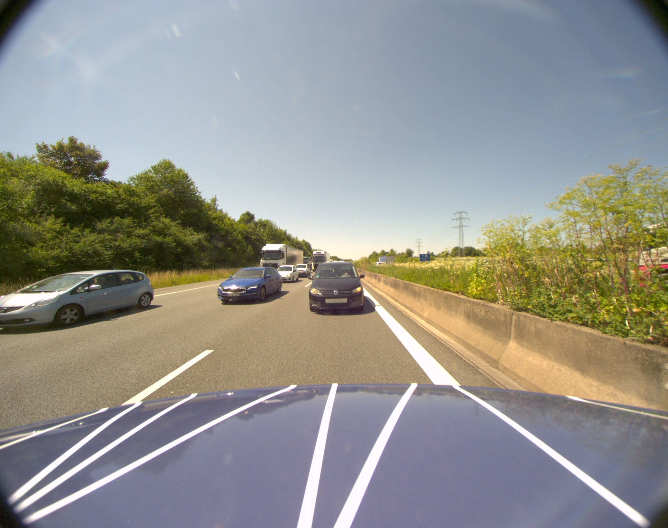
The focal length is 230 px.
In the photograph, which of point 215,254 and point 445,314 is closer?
point 445,314

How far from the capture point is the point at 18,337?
5943 millimetres

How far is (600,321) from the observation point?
2.37 meters

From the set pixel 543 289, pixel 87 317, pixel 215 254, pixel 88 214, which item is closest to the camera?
pixel 543 289

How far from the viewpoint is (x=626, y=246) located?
2398 mm

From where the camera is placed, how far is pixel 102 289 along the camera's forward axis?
7.78 metres

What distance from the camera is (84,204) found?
1902 cm

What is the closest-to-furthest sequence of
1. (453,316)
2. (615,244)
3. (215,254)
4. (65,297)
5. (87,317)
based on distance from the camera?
1. (615,244)
2. (453,316)
3. (65,297)
4. (87,317)
5. (215,254)

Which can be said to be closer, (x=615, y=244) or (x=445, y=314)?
(x=615, y=244)

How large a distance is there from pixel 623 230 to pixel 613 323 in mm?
898

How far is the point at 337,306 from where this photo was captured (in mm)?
6852

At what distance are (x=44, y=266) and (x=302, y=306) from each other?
52.8ft

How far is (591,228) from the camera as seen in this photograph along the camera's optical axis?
2.50 m

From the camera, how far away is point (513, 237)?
3.64 metres

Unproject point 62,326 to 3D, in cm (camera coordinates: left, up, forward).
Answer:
(728, -159, 626)

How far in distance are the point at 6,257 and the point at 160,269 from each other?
10.4m

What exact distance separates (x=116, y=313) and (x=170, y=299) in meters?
4.49

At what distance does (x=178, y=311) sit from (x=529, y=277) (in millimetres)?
10503

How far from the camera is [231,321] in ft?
23.1

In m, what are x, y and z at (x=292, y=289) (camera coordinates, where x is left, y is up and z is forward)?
(2.80, -1.50, 15.23)

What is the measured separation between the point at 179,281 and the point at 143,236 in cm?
580

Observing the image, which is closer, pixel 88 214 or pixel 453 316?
pixel 453 316

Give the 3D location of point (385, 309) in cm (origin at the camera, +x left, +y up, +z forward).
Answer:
(-178, -151, 832)
